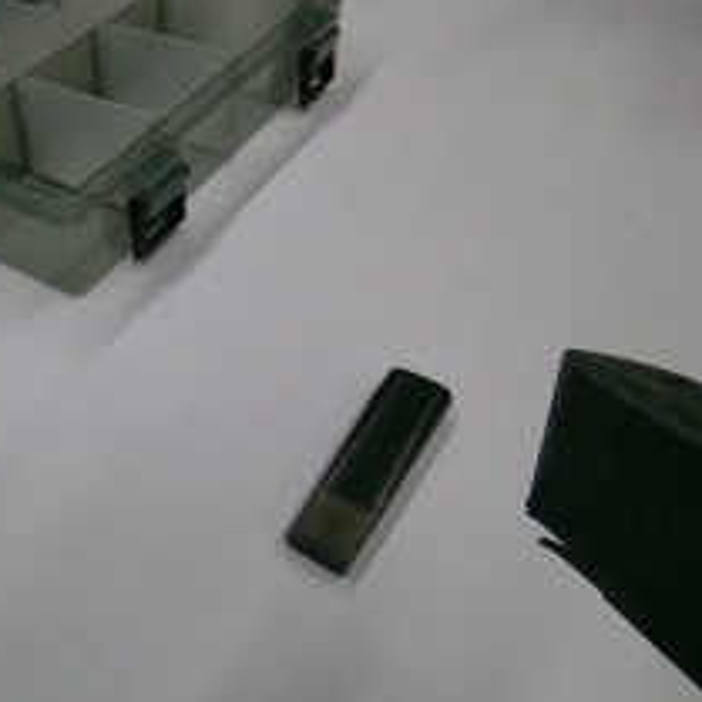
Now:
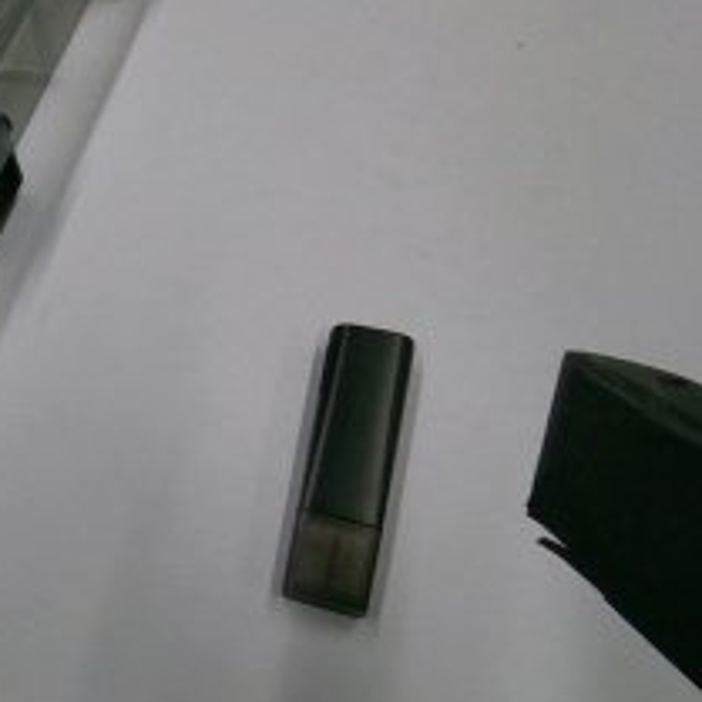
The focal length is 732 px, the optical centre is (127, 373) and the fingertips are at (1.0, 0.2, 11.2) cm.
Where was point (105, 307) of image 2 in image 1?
[218, 319]
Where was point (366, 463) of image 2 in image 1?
[386, 464]
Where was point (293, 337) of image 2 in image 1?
[356, 373]
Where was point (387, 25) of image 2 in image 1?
[515, 175]
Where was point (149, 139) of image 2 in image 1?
[291, 215]
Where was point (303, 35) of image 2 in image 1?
[440, 169]
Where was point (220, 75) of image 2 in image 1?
[362, 184]
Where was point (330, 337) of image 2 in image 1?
[386, 377]
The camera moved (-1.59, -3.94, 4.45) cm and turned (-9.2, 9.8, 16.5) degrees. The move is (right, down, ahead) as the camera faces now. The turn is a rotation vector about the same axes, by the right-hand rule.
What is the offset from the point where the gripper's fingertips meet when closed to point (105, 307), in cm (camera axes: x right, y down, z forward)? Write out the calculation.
Same point in image 1: (218, 319)
Lens distortion: small
Corrected for the turn = (218, 319) rotated by (9.2, -9.8, -16.5) degrees = (58, 194)
Shift in y = 194 − 307 = -113 px
Pixels from centre = 194 − 373 = -179 px
Depth = (focal length × move down − pixels from centre × move ahead) / shift = (732 × (-3.94) − (-179) × 4.45) / (-113) = (-2884.08 − (-796.55)) / (-113) = -2087.53 / (-113) = 18.5 cm
Right of the camera = (x − centre x) × depth / focal length = (105 − 127) × 18.5 / 732 = -0.6 cm
Down from the camera = (y − centre y) × depth / focal length = (307 − 373) × 18.5 / 732 = -1.7 cm
Offset = (right, down, depth) − fingertips = (-0.6, -1.7, 18.5) − (1.0, 0.2, 11.2) = (-1.6, -1.9, 7.3) cm
Between the fingers? no
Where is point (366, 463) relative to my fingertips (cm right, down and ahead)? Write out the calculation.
Same point in image 1: (386, 464)
Lens distortion: small
Corrected for the turn = (386, 464) rotated by (9.2, -9.8, -16.5) degrees = (251, 290)
Shift in y = 290 − 463 = -173 px
Pixels from centre = 290 − 373 = -83 px
Depth = (focal length × move down − pixels from centre × move ahead) / shift = (732 × (-3.94) − (-83) × 4.45) / (-173) = (-2884.08 − (-369.35)) / (-173) = -2514.73 / (-173) = 14.5 cm
Right of the camera = (x − centre x) × depth / focal length = (366 − 127) × 14.5 / 732 = 4.7 cm
Down from the camera = (y − centre y) × depth / focal length = (463 − 373) × 14.5 / 732 = 1.8 cm
Offset = (right, down, depth) − fingertips = (4.7, 1.8, 14.5) − (1.0, 0.2, 11.2) = (3.7, 1.6, 3.3) cm
Between the fingers? no
